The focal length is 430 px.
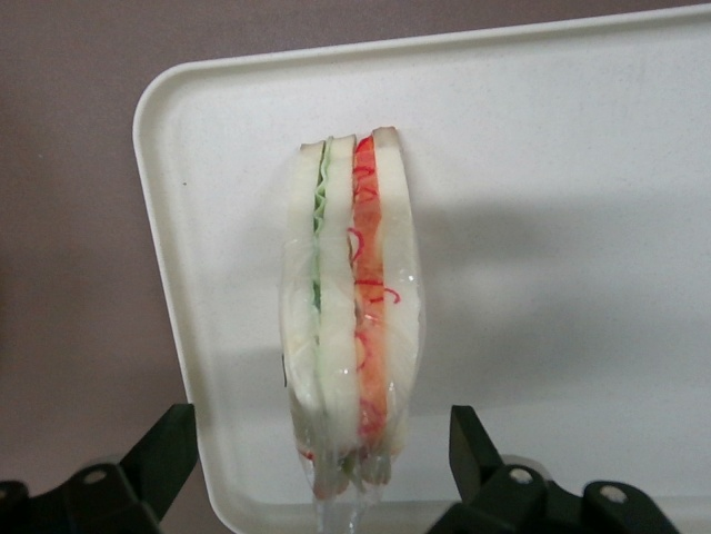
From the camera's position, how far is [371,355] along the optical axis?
0.476 feet

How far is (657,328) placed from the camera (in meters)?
0.220

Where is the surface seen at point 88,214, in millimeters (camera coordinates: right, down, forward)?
(-143, -31, 227)

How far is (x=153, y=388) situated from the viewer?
0.252m

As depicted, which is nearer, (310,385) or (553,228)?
(310,385)

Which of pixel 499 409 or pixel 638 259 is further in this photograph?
pixel 499 409

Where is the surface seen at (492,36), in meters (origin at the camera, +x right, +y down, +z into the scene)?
(0.057, -0.100, 0.181)

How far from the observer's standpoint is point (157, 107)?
0.663 ft

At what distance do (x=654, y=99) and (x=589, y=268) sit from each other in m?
0.081

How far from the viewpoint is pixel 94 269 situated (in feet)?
0.771

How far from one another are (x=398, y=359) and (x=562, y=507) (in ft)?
0.206

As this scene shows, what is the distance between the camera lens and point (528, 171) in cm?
20.4

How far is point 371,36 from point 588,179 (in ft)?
0.398

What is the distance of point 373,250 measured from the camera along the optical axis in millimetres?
167

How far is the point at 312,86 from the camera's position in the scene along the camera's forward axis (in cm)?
20.1

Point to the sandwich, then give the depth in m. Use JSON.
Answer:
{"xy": [353, 310], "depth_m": 0.153}

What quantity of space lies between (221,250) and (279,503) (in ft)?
0.526

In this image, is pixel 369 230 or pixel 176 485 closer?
pixel 176 485
